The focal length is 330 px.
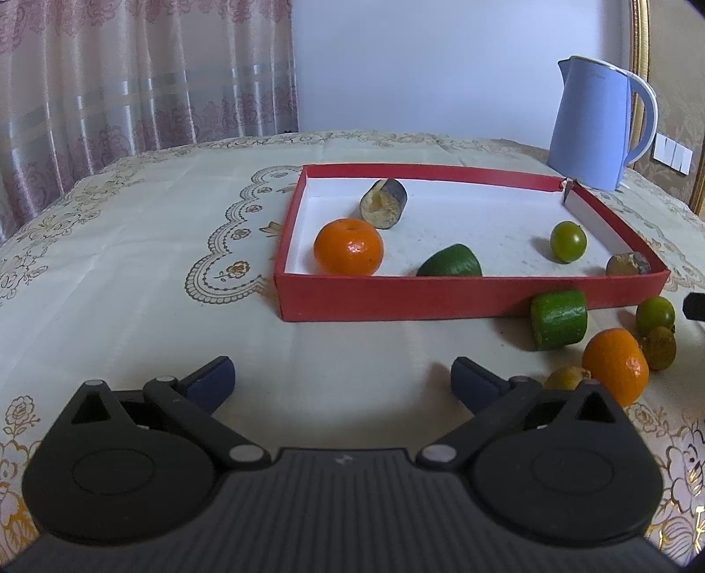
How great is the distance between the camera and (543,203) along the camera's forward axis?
1.055 ft

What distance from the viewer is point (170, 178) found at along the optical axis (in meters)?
0.408

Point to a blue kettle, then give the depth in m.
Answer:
[595,124], 0.376 m

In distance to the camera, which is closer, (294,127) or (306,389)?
(306,389)

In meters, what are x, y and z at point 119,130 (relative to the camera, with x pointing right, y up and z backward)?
(-0.564, 0.374, -0.620)

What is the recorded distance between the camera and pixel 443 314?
181 mm

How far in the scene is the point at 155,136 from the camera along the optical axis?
2.521ft

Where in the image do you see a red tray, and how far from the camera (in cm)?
(397,302), 17.4 cm

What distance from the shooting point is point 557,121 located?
0.448 meters

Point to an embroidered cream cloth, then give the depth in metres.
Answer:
(154, 265), 0.234 metres

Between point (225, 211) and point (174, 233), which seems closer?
point (174, 233)

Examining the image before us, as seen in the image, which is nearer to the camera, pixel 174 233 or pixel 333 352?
pixel 333 352

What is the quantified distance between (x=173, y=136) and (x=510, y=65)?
1.085 meters

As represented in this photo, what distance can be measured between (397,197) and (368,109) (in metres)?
1.017

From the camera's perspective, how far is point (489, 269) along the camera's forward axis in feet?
0.738

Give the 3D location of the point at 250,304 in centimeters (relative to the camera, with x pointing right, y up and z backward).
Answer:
(-5.8, -1.6, -19.8)

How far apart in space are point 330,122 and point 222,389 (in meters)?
1.243

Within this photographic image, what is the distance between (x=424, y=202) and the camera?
30.9 cm

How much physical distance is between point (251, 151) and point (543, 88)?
0.972 metres

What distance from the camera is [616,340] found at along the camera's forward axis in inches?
4.72
